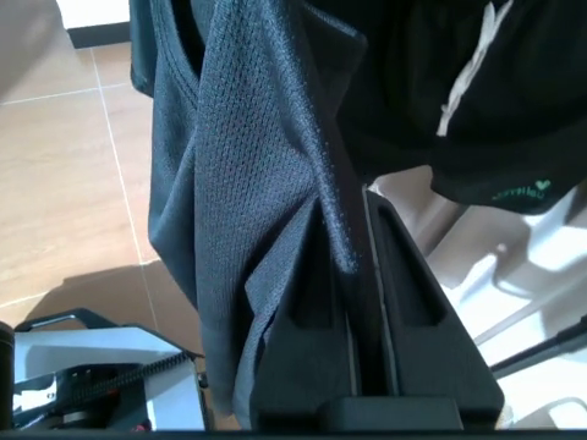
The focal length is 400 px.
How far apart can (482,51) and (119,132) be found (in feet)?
4.47

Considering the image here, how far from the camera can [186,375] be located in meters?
0.84

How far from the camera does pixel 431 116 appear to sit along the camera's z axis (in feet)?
1.68

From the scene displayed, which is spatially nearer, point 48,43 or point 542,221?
point 542,221

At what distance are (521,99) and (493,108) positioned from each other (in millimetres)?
35

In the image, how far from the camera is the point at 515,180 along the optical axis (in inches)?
22.84

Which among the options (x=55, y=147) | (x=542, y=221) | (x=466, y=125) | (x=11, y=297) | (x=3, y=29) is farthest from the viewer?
(x=3, y=29)

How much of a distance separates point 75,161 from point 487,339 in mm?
1431

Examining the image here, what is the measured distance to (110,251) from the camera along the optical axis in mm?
1233

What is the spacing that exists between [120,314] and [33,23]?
1408 millimetres

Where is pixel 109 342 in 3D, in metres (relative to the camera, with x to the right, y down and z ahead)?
(-0.388, 0.260, 0.853)

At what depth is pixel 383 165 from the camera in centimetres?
59.3

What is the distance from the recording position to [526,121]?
0.51 m

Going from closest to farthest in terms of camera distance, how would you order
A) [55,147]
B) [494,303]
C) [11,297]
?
[494,303], [11,297], [55,147]

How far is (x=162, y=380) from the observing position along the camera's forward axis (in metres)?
0.83

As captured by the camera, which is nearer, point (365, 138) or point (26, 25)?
point (365, 138)

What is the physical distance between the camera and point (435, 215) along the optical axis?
1.01 m

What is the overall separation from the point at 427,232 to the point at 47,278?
3.603 feet

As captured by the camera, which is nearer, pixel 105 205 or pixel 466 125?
pixel 466 125

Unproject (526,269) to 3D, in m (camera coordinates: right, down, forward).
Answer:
(0.473, 0.101, 0.766)

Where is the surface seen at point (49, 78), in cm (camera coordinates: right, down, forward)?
(-95.0, -55.2, 158.5)

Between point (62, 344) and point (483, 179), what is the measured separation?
876 mm

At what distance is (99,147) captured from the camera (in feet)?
4.71
